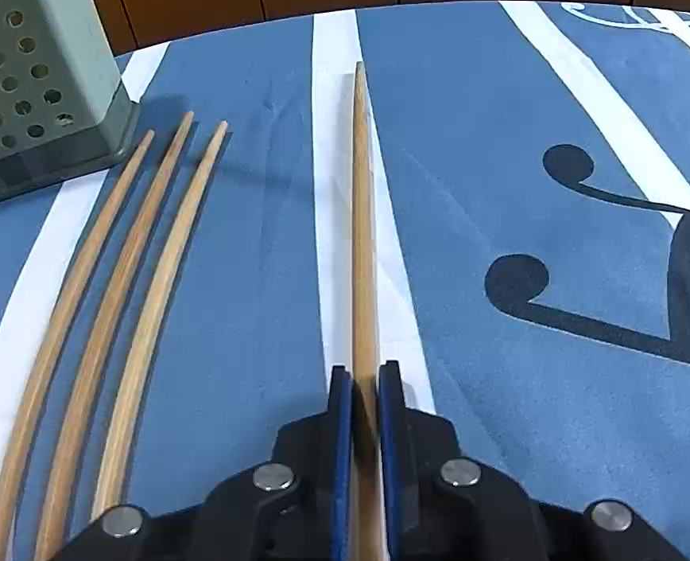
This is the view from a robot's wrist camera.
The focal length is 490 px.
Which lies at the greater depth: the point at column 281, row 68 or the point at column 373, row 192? The point at column 281, row 68
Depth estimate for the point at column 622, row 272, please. 14.4 cm
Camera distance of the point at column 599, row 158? 18.1 cm
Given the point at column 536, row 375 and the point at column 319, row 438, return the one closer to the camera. The point at column 319, row 438
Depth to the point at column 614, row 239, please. 15.4 cm
